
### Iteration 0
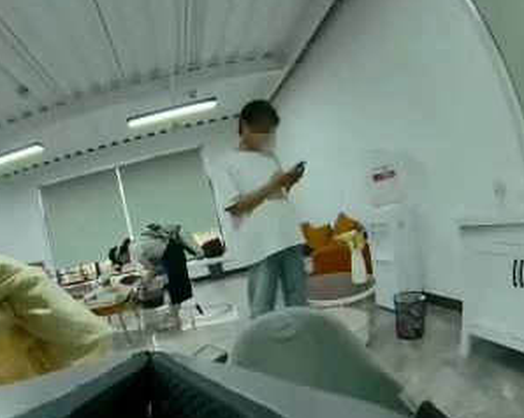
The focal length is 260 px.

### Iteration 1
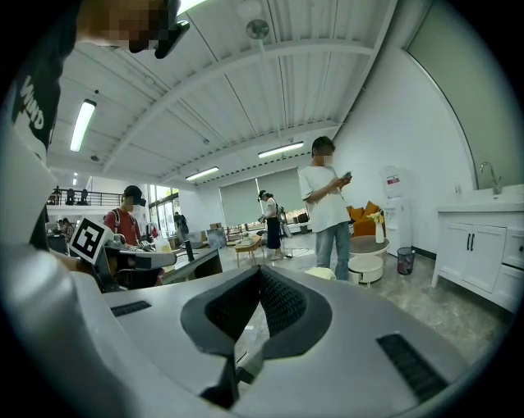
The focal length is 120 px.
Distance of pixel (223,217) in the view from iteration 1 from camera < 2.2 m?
no
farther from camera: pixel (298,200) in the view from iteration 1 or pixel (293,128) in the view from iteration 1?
pixel (298,200) in the view from iteration 1
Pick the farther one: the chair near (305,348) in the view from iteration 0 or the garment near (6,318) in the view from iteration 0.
chair
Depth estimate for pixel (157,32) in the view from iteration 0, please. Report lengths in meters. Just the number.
2.11
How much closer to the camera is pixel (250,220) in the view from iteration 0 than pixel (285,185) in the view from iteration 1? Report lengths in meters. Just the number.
2.88
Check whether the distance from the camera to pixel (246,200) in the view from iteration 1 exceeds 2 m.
yes
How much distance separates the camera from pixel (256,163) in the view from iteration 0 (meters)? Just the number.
1.56
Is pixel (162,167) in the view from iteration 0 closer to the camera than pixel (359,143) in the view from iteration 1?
no
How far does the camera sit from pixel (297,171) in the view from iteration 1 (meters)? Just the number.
4.26
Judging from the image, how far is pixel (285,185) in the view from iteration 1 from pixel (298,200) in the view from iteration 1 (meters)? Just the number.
0.69
